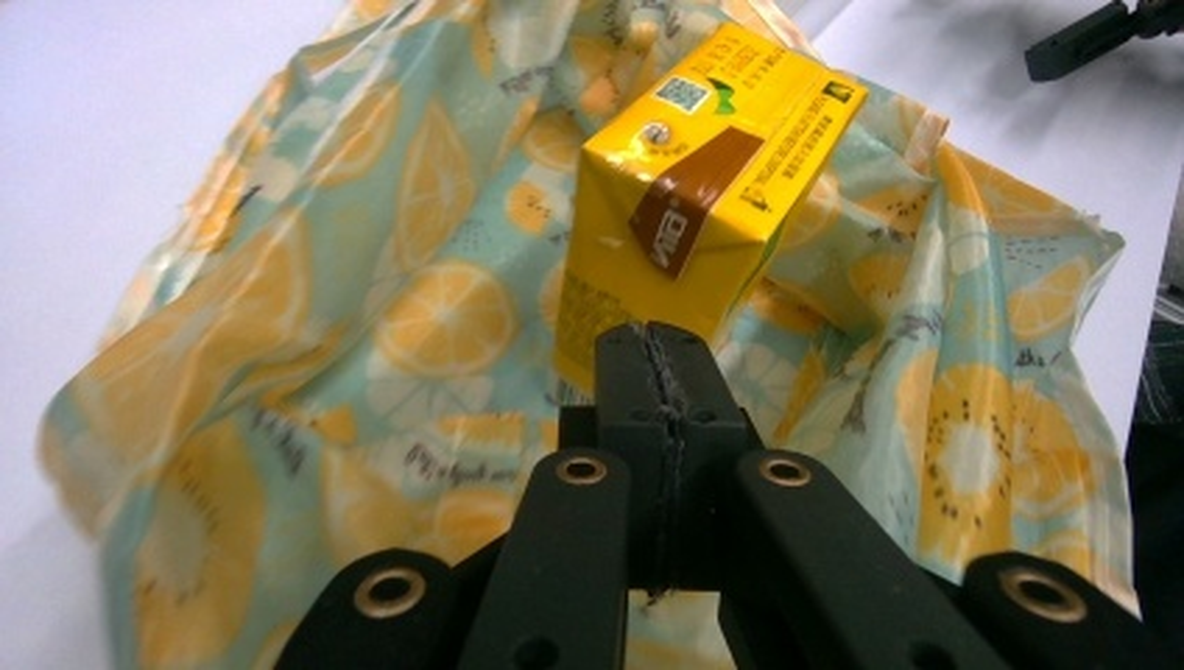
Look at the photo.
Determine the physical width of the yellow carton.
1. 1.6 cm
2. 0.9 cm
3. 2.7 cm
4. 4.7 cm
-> 4
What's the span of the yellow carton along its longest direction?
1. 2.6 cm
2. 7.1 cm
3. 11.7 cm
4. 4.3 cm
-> 3
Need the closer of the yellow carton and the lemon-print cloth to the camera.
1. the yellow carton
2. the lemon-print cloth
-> 2
